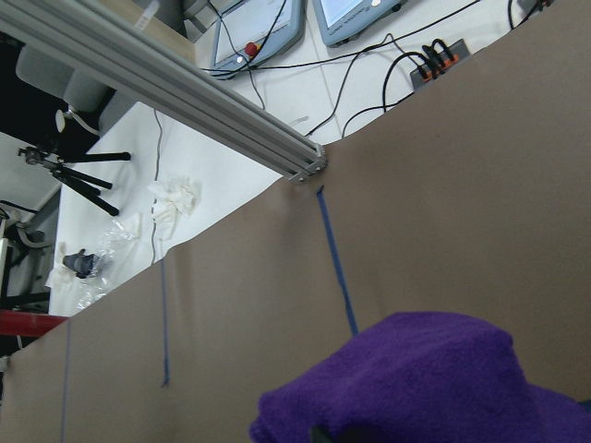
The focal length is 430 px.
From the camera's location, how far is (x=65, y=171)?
1.217m

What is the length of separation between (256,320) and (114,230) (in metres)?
0.749

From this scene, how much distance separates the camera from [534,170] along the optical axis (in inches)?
17.69

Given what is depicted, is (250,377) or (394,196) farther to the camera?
(250,377)

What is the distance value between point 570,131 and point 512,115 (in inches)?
2.49

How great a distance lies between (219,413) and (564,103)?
615 millimetres

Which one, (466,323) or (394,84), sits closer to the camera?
(466,323)

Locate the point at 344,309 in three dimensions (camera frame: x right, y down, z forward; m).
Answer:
(0.063, 0.117, 0.556)

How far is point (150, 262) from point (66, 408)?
1.233 feet

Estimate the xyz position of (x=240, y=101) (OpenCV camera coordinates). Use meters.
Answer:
(-0.067, -0.142, 0.514)

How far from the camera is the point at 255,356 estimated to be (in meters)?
0.636

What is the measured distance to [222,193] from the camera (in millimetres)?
974

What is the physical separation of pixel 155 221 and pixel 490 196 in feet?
2.824

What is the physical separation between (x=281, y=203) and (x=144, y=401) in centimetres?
45.4

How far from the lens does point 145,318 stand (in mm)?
853

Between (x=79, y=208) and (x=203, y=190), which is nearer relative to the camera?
(x=203, y=190)

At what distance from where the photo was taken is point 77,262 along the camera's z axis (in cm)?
128.8

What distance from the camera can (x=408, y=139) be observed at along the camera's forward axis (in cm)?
55.9

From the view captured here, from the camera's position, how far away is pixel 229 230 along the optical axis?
0.752 m

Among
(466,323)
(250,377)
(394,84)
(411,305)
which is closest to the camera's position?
(466,323)

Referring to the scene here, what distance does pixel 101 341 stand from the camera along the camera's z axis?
94.6cm

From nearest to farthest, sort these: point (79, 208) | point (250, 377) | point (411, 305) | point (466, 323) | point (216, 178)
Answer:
1. point (466, 323)
2. point (411, 305)
3. point (250, 377)
4. point (216, 178)
5. point (79, 208)

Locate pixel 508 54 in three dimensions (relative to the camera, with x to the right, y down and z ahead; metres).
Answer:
(0.249, -0.194, 0.501)
